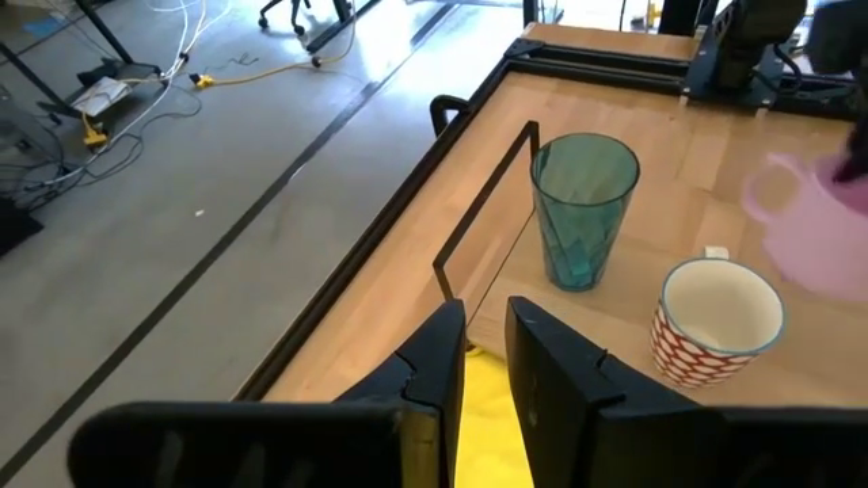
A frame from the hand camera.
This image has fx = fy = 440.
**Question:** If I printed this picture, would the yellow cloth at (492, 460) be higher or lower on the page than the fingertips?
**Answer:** Lower.

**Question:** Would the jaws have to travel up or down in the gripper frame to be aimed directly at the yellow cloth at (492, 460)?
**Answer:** Down.

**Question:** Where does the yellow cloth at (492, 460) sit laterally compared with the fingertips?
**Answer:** Right by 1.7 inches.

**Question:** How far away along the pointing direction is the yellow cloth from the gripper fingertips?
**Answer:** 9.1 inches.

